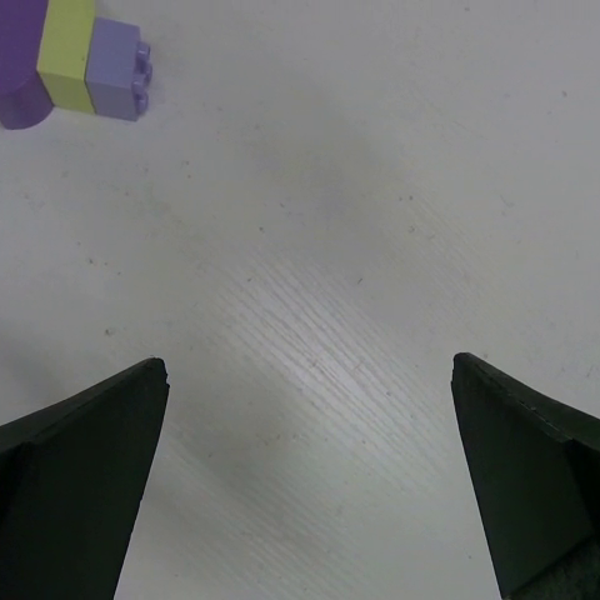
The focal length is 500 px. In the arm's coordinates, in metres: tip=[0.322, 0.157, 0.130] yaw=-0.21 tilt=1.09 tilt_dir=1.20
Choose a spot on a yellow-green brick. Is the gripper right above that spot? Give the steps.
Yellow-green brick: pixel (69, 18)
Spot straight below the gripper: (256, 380)
Gap right in the picture ≈ -0.092 m
Gap up in the picture ≈ 0.156 m
Picture right, in the arm's axes = (cos(yaw), sin(yaw)) = (cos(-0.21), sin(-0.21)) = (0.978, -0.208)
Picture up, in the arm's axes = (-sin(yaw), cos(yaw)) = (0.208, 0.978)
Move = gap right × picture right + gap up × picture up = -0.092 × (0.978, -0.208) + 0.156 × (0.208, 0.978) = (-0.058, 0.172) m
New position = tip + move = (0.322, 0.157) + (-0.058, 0.172) = (0.264, 0.329) m
Length of the move = √((-0.058)² + 0.172²) = 0.182 m
Lined up (within 0.02 m)? 0.182 ≥ 0.02, so no
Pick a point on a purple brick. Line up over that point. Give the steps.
Purple brick: pixel (119, 68)
Spot straight below the gripper: (256, 380)
Gap right in the picture ≈ -0.070 m
Gap up in the picture ≈ 0.136 m
Picture right, in the arm's axes = (cos(yaw), sin(yaw)) = (cos(-0.21), sin(-0.21)) = (0.978, -0.208)
Picture up, in the arm's axes = (-sin(yaw), cos(yaw)) = (0.208, 0.978)
Move = gap right × picture right + gap up × picture up = -0.070 × (0.978, -0.208) + 0.136 × (0.208, 0.978) = (-0.040, 0.148) m
New position = tip + move = (0.322, 0.157) + (-0.040, 0.148) = (0.282, 0.305) m
Length of the move = √((-0.040)² + 0.148²) = 0.153 m
Lined up before the move (within 0.02 m)? 0.153 ≥ 0.02, so no
